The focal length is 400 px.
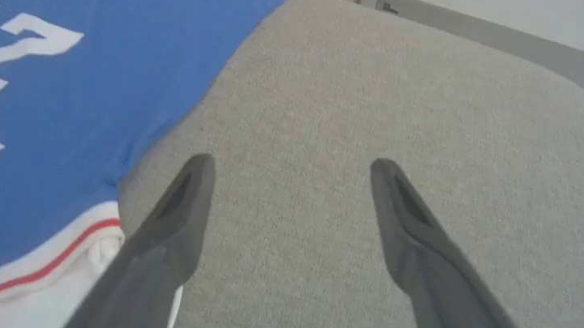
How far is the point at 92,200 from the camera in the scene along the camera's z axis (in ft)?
0.687

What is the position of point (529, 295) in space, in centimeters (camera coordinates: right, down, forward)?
(13.5, 7.4, 23.8)

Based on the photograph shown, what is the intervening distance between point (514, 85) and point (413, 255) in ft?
1.151

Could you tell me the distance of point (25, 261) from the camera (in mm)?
187

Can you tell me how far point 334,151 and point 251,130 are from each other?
5.6 centimetres

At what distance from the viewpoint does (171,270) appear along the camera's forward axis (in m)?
0.077

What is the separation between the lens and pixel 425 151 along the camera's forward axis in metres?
0.284

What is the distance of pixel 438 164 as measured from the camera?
0.280 metres

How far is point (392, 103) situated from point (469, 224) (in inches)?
4.12

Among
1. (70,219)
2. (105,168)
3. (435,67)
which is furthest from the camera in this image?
(435,67)

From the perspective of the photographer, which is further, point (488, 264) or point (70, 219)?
point (488, 264)

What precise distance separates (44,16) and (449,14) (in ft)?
3.360

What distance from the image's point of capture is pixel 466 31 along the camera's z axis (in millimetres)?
1077

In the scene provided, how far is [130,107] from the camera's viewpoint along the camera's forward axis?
0.254 m

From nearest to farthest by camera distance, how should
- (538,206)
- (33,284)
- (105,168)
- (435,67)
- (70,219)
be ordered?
(33,284) → (70,219) → (105,168) → (538,206) → (435,67)

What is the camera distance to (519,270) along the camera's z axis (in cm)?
24.6

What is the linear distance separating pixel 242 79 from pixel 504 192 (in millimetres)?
198

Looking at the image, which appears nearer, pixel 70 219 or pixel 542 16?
pixel 70 219

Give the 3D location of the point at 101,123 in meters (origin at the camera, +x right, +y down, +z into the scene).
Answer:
(-0.117, -0.025, 0.243)

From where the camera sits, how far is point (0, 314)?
0.571 feet

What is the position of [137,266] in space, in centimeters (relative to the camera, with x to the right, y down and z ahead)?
(-2.7, 1.8, 7.1)

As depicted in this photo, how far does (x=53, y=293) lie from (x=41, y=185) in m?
0.064

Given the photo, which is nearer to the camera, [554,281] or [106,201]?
[106,201]
